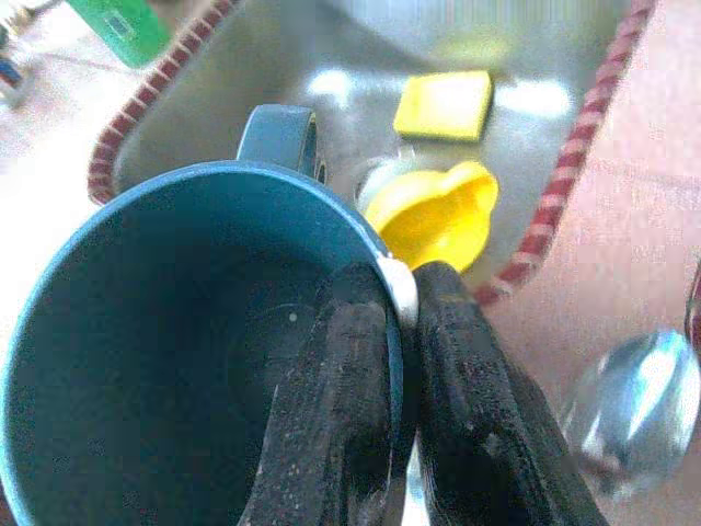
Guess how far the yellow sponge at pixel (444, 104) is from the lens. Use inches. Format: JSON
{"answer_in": 18.0}
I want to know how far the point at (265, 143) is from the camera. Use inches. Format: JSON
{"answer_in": 3.4}
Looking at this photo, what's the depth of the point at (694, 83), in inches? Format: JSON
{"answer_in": 9.3}
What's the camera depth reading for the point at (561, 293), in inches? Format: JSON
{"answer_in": 8.4}
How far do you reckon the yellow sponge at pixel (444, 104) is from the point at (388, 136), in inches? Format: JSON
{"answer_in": 2.9}
